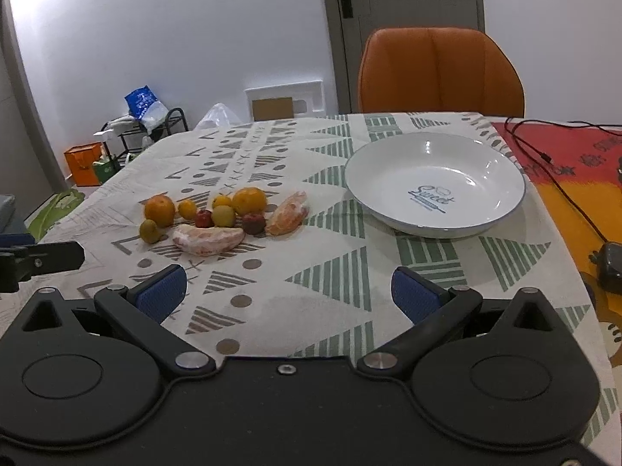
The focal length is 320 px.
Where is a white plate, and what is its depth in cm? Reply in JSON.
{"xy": [427, 183], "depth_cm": 36.1}
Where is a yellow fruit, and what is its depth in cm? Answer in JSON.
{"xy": [247, 200], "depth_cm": 35.5}
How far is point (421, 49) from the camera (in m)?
0.751
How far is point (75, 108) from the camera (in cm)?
213.4
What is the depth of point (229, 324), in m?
0.242
